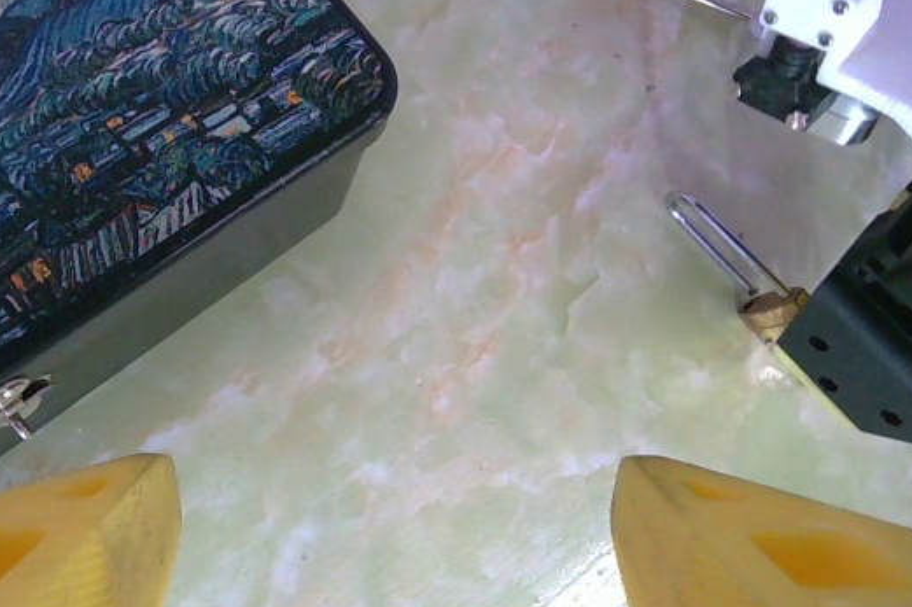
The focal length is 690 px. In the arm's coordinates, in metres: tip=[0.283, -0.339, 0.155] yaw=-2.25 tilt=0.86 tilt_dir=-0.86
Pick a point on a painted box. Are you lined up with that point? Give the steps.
Painted box: at (104, 93)
Where the gripper would land if lowered vertically: (309, 458)
Gap right in the picture ~ -0.058 m
Gap up in the picture ~ 0.078 m
Picture right, in the arm's axes = (cos(yaw), sin(yaw)) = (cos(-2.25), sin(-2.25)) = (-0.628, -0.778)
Picture up, in the arm's axes = (-sin(yaw), cos(yaw)) = (0.778, -0.628)
Move = gap right * picture right + gap up * picture up = -0.058 * (-0.628, -0.778) + 0.078 * (0.778, -0.628) = (0.097, -0.004) m
Target = tip + move = (0.283, -0.339) + (0.097, -0.004) = (0.380, -0.343) m
Length of the move = sqrt(0.097**2 + (-0.004)**2) = 0.097 m
Lined up (within 0.02 m)? 0.097 >= 0.02, so no
